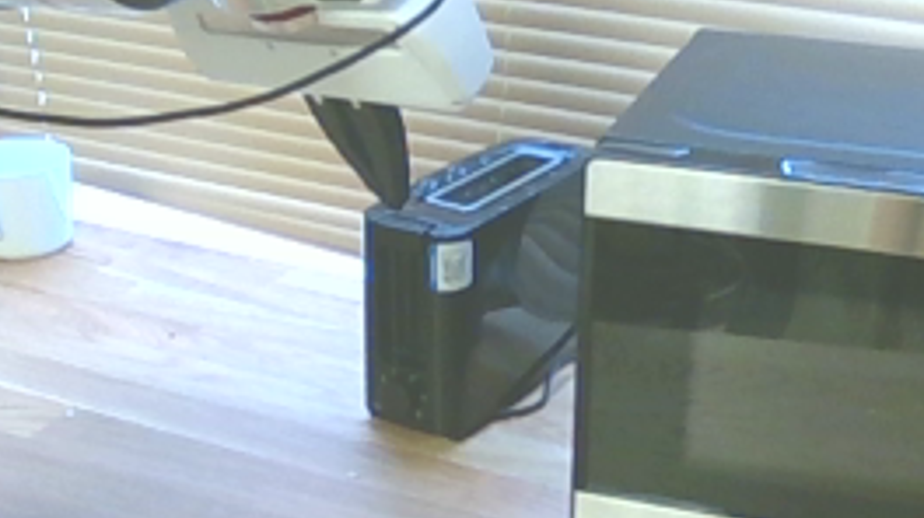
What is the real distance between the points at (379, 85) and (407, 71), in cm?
2.6
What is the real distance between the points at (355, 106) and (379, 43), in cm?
7.2
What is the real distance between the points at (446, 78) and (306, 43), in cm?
8.9
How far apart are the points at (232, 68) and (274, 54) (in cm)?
4.1
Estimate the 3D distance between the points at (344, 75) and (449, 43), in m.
0.08
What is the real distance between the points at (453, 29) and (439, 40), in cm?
1.2
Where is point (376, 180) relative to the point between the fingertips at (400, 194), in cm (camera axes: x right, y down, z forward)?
-1.3, -0.5, -2.0
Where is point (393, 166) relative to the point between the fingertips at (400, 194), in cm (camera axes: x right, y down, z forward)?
-0.1, -1.0, -3.7
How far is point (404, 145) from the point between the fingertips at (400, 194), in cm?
4.1
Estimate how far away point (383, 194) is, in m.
0.85
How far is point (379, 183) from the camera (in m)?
0.84
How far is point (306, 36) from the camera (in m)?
0.74
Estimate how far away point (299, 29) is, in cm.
74.6
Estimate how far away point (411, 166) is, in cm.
84.2
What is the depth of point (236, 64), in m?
0.79
